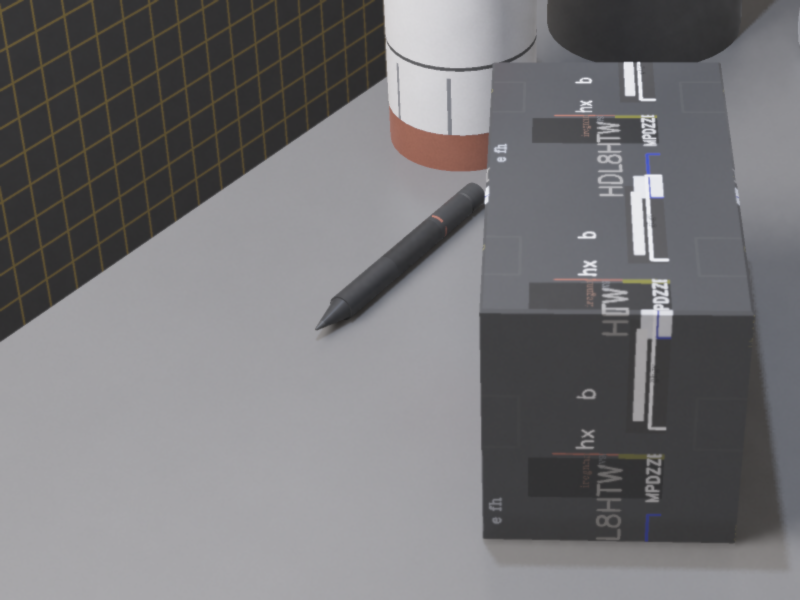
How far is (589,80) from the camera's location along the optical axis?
0.590m

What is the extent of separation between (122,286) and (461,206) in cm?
11.6

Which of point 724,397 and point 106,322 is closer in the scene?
point 724,397

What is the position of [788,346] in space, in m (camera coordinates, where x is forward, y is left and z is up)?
(0.611, -0.120, -0.014)

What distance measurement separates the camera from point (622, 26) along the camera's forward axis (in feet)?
2.442

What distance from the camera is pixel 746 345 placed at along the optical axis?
500 mm

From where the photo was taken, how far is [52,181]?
1.146 meters

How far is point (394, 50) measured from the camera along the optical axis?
68.6 centimetres

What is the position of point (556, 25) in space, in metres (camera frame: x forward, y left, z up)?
(0.769, -0.061, 0.107)

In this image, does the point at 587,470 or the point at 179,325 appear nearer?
the point at 587,470

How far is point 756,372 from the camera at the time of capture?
601 mm

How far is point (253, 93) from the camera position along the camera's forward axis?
1274 millimetres

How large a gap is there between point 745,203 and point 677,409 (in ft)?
0.590

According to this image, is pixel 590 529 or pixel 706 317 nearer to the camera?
pixel 706 317

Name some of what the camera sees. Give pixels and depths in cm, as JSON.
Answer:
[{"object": "box", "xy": [612, 305], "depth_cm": 49.8}]

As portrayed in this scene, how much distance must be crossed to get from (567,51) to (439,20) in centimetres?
11.4

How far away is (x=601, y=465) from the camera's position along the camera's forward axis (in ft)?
1.726

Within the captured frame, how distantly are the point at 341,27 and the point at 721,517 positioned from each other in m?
0.839
